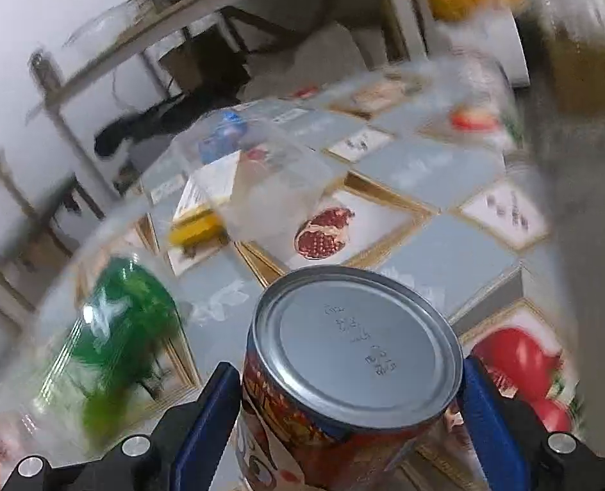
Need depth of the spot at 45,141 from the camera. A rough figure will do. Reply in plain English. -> The range from the camera to the spot at 45,141 is 56 in.
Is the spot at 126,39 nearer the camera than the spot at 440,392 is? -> no
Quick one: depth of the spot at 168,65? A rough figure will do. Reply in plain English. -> Looking through the camera, the spot at 168,65 is about 64 in away.
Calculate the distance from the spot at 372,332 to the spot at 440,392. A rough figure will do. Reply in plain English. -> The spot at 440,392 lies at a distance from the spot at 372,332 of about 1 in.
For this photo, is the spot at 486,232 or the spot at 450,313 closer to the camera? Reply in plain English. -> The spot at 486,232 and the spot at 450,313 differ in depth, and the closer of them is the spot at 450,313.
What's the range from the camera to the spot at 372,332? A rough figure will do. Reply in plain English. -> The camera is separated from the spot at 372,332 by 4 in.
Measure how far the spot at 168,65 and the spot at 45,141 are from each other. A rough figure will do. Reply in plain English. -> As the crow flies, the spot at 168,65 to the spot at 45,141 is 26 in.
